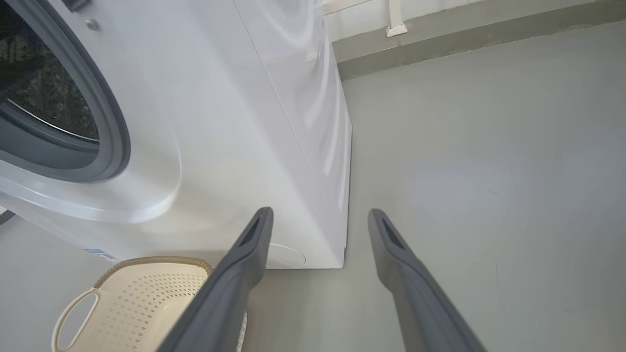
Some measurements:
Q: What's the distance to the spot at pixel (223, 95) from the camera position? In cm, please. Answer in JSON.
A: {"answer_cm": 17.3}
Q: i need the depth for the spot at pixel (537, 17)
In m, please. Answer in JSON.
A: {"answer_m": 0.664}
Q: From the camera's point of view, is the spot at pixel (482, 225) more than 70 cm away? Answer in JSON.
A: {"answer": false}
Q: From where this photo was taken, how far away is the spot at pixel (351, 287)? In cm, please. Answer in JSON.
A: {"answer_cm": 39.3}
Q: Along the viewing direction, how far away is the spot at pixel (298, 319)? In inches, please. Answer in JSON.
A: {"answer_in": 15.2}
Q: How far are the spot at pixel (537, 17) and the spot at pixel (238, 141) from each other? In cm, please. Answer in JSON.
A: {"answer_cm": 95.2}
